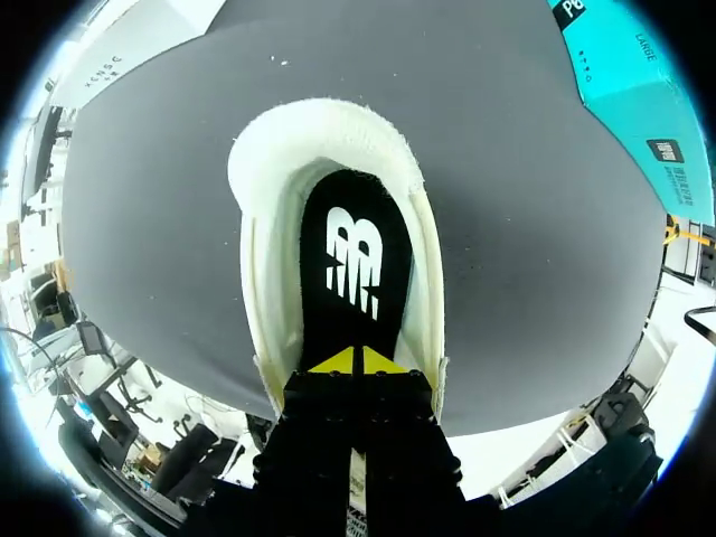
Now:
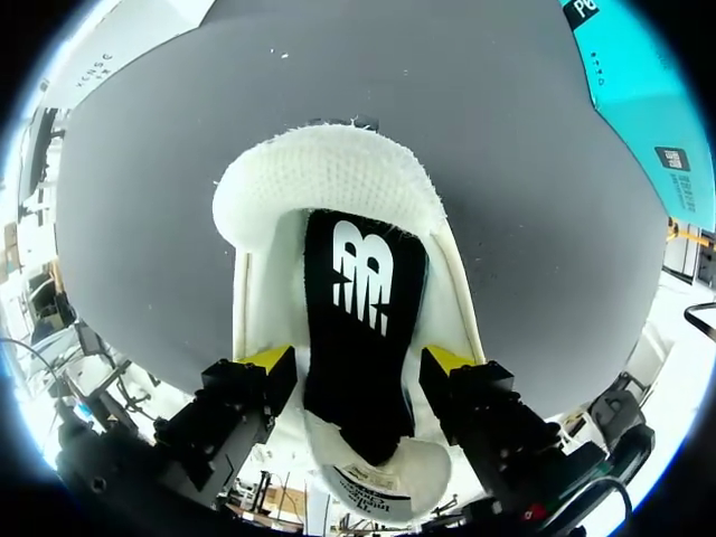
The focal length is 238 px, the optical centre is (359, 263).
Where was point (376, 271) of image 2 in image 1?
[366, 254]
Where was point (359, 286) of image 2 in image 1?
[351, 269]
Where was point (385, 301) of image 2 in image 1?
[375, 283]
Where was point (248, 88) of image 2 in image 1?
[252, 94]
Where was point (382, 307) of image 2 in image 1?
[372, 289]
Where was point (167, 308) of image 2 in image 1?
[171, 300]
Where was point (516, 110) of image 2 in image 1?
[504, 109]
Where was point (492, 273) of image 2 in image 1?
[484, 266]
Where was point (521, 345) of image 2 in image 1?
[517, 339]
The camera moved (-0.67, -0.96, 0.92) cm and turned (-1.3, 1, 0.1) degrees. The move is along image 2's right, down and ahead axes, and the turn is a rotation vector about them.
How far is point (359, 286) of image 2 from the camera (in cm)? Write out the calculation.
Same point in image 1: (351, 269)
Lens distortion: small
Without the rotation = (351, 269) rotated by (1.3, -1, -0.1) degrees = (347, 264)
Shift in y = 264 - 286 = -22 px
Pixels from centre = 264 - 263 = 1 px
Depth = (focal length * move down - pixels from centre * move ahead) / shift = (238 * (-0.96) - 1 * 0.92) / (-22) = (-228.48 - 0.92) / (-22) = -229.4 / (-22) = 10.4 cm
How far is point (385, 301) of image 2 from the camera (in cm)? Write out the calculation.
Same point in image 1: (375, 283)
Lens distortion: small
Without the rotation = (375, 283) rotated by (1.3, -1, -0.1) degrees = (371, 278)
Shift in y = 278 - 301 = -23 px
Pixels from centre = 278 - 263 = 15 px
Depth = (focal length * move down - pixels from centre * move ahead) / shift = (238 * (-0.96) - 15 * 0.92) / (-23) = (-228.48 - 13.8) / (-23) = -242.28 / (-23) = 10.5 cm
